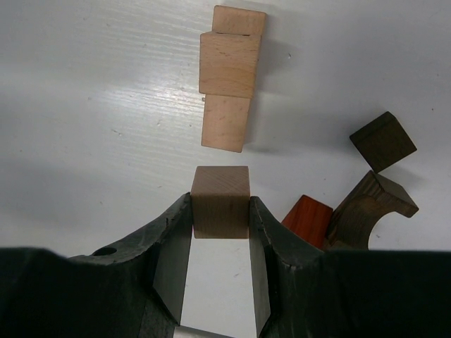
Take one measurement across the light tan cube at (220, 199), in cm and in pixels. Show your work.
True size ~ 4.0 cm
Edge pixels: (220, 166), (220, 238)
Apparent size = 238 - 166 = 72 px
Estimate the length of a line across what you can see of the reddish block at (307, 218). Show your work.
True size ~ 3.1 cm
Edge pixels: (290, 210), (326, 228)
Apparent size = sqrt((326 - 290)**2 + (228 - 210)**2) = 40 px
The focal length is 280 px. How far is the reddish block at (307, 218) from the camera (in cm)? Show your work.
Depth = focal length * true size / apparent size = 280 * 3.1 / 40 = 21.7 cm
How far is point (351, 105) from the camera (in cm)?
18.5
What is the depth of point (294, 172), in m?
0.21
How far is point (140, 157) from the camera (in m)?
0.23
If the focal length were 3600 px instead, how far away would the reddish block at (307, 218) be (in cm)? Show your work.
Depth = focal length * true size / apparent size = 3600 * 3.1 / 40 = 279.0 cm
